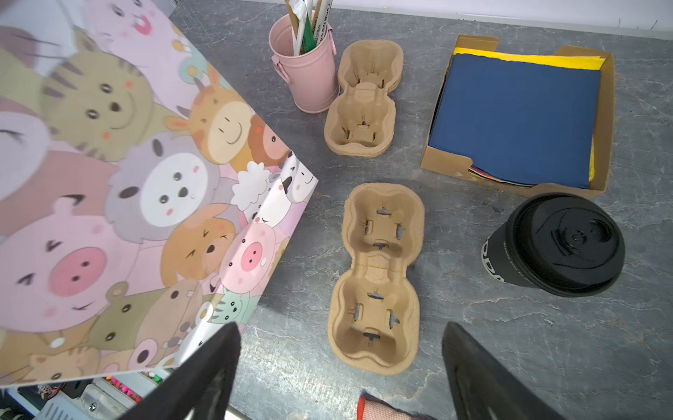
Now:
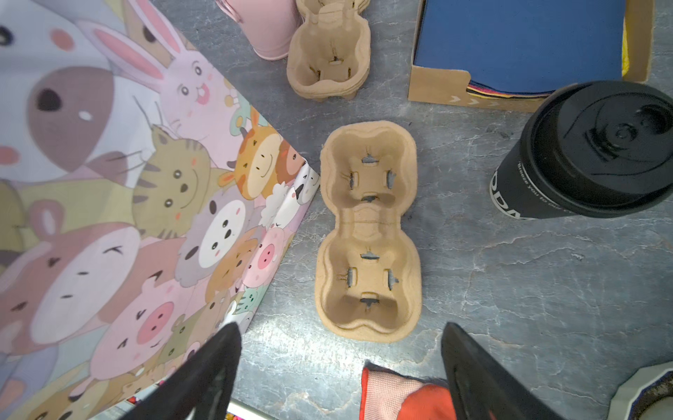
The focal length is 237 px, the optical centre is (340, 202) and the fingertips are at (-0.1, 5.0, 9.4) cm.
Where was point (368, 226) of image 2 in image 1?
[379, 271]
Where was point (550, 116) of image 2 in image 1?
[528, 212]
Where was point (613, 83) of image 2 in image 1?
[574, 198]
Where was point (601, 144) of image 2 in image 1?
[562, 242]
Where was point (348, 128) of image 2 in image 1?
[370, 186]
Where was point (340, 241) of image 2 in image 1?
[353, 280]
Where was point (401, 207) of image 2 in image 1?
[408, 259]
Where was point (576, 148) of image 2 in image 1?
[544, 242]
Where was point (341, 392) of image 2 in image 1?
[337, 416]
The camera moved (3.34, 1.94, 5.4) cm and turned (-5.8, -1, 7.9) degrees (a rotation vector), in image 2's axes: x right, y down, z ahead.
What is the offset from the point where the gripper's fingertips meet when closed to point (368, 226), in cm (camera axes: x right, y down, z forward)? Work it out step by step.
Match in image 1: (379, 271)
Lens distortion: small
Without the rotation = (379, 271) rotated by (5.8, 1, -7.9) degrees = (390, 240)
Disparity in x = 390 - 368 = 22 px
Pixels from centre = 390 - 340 = 50 px
Depth = (focal length · move right - pixels from centre · move ahead) / disparity = (237 · 3.34 - 50 · 5.4) / 22 = (791.58 - 270) / 22 = 521.58 / 22 = 23.7 cm
Right of the camera = (x - centre x) · depth / focal length = (368 - 340) · 23.7 / 237 = 2.8 cm
Down from the camera = (y - centre y) · depth / focal length = (226 - 202) · 23.7 / 237 = 2.4 cm
Offset = (right, down, depth) - fingertips = (2.8, 2.4, 23.7) - (-0.1, 5.0, 9.4) = (2.9, -2.6, 14.3) cm
Would closing now pinch that exact spot? no
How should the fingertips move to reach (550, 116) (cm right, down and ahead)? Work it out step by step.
Match in image 1: (528, 212)
Lens distortion: small, but non-square pixels can throw off triangulation
Depth ≈ 16.3 cm
Right of the camera ≈ 14.5 cm
Down from the camera ≈ -5.6 cm
Offset = (right, down, depth) - fingertips = (14.5, -5.6, 16.3) - (-0.1, 5.0, 9.4) = (14.6, -10.6, 6.9) cm
Would closing now pinch that exact spot? no
